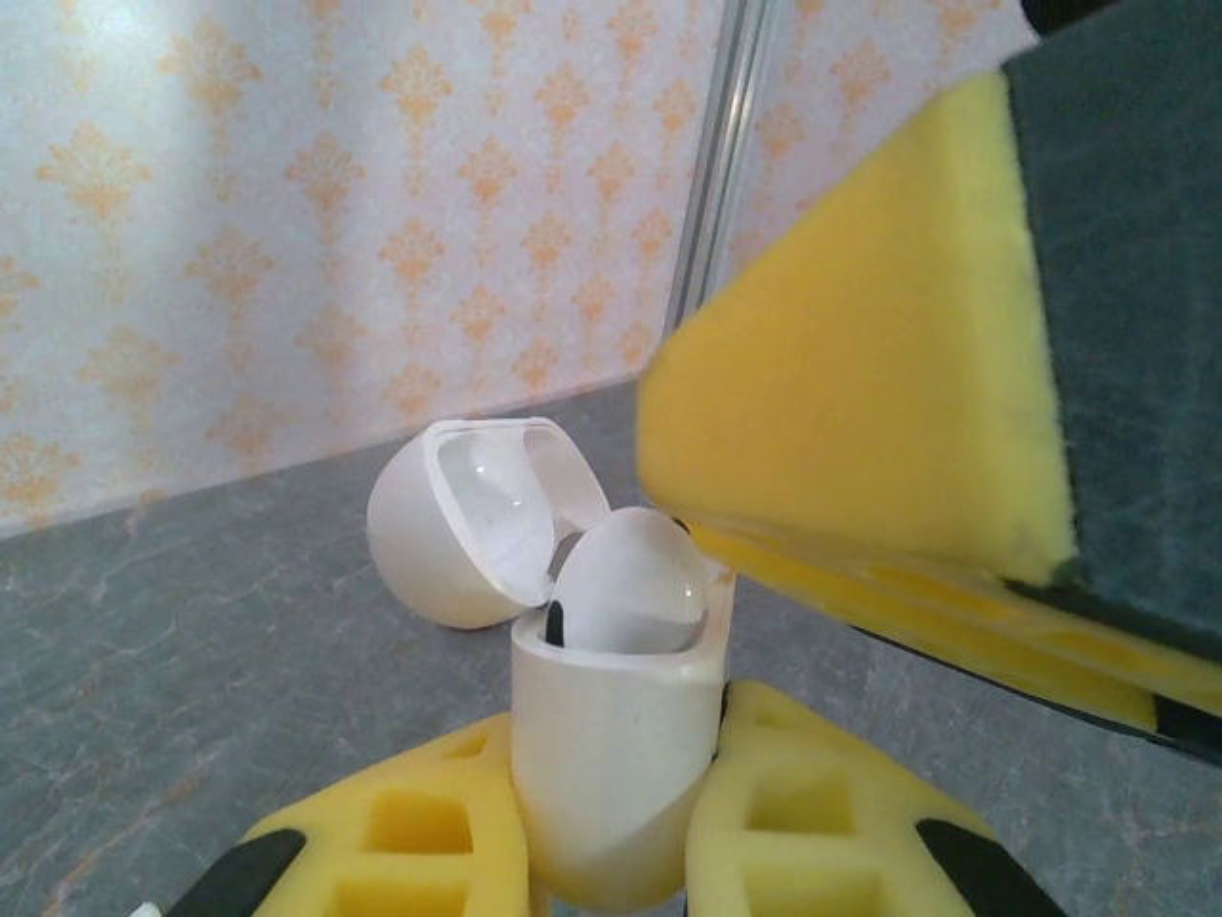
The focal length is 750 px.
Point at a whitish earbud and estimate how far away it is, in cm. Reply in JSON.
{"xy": [631, 581], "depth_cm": 7.1}
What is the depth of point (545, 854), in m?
0.07
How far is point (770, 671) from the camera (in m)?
0.48
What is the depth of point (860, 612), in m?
0.10
